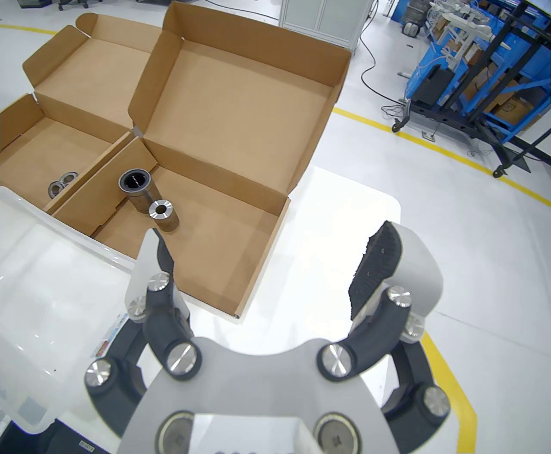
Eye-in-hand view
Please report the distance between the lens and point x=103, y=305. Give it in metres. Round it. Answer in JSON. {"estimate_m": 0.31}
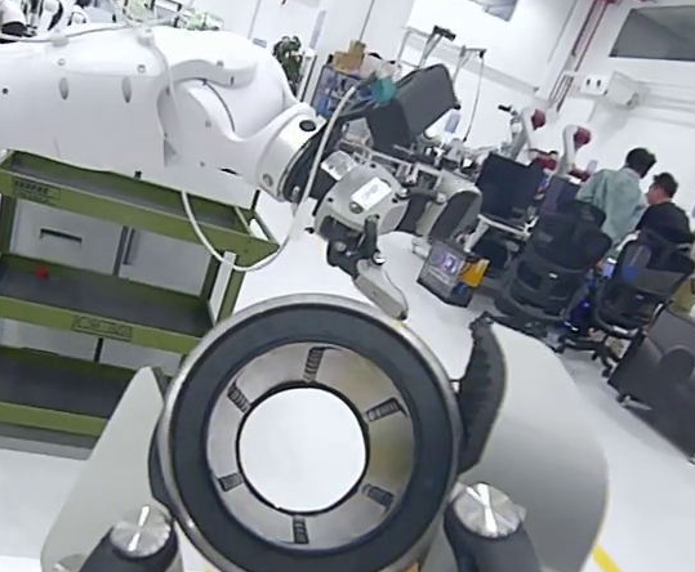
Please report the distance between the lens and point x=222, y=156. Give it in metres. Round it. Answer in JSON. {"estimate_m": 0.53}
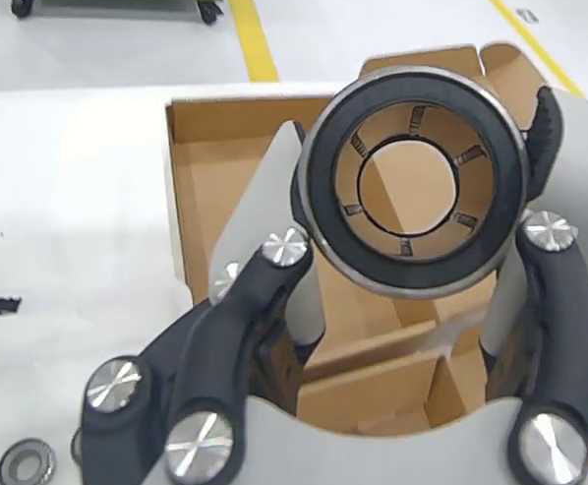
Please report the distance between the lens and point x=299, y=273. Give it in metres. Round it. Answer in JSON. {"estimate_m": 0.09}
